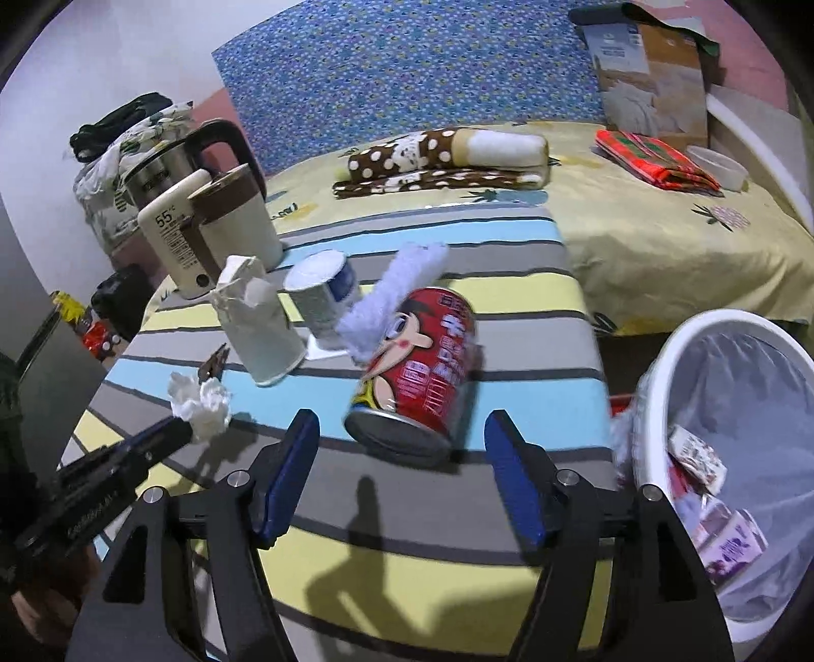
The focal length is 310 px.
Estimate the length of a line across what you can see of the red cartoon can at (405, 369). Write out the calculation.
Actual size: about 4.4 cm
Edges: (371, 359), (463, 387)
Apparent size = sqrt((463 - 371)^2 + (387 - 359)^2) = 96 px
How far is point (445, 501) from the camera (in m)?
0.135
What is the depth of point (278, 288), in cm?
32.8
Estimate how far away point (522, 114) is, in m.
0.986
